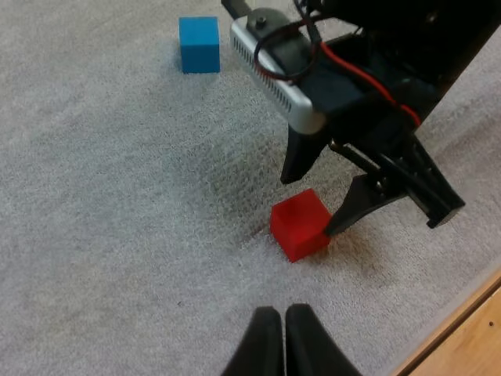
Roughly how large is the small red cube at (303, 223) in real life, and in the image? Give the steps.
Real span: about 5.3 cm
Edge pixels: (275, 238), (328, 212)
Span in the image = sqrt((328 - 275)^2 + (238 - 212)^2) = 59 px
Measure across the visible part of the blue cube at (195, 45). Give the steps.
Real span: about 3.9 cm
Edge pixels: (180, 45), (218, 45)
Span in the image = 218 - 180 = 38 px
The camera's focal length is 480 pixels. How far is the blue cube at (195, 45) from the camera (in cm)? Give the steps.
Depth = focal length * real span / span in the image = 480 * 3.9 / 38 = 49.3 cm
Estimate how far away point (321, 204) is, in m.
0.398
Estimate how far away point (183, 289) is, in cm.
39.8
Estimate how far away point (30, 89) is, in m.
0.502
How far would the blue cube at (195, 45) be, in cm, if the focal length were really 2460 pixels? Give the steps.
Depth = focal length * real span / span in the image = 2460 * 3.9 / 38 = 252.5 cm
